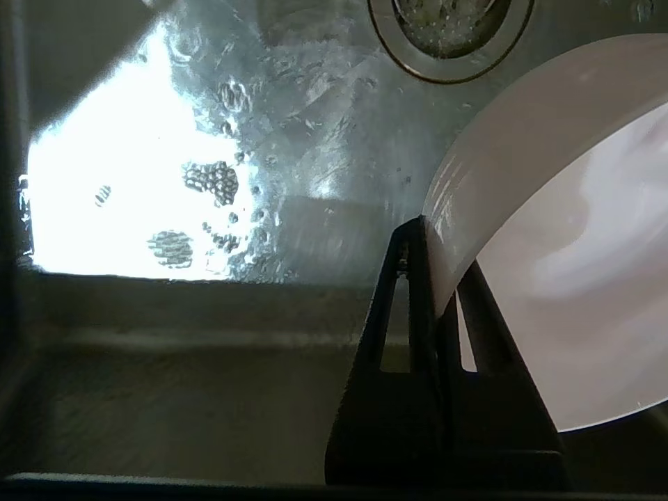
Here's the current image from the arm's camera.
Locate the pink bowl with one point. [637, 229]
How far into the scene is the drain strainer, counting from the camera? Answer in inches. Round it. Don't use digits. Twelve inches.
